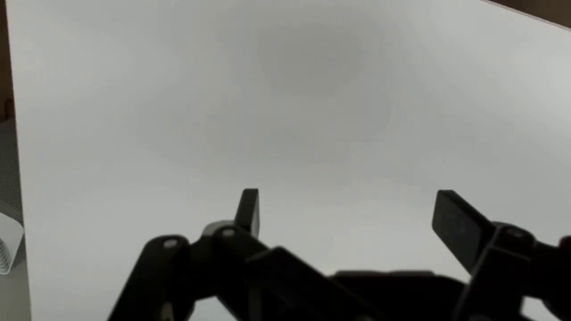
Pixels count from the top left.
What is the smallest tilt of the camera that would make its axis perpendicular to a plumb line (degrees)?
63
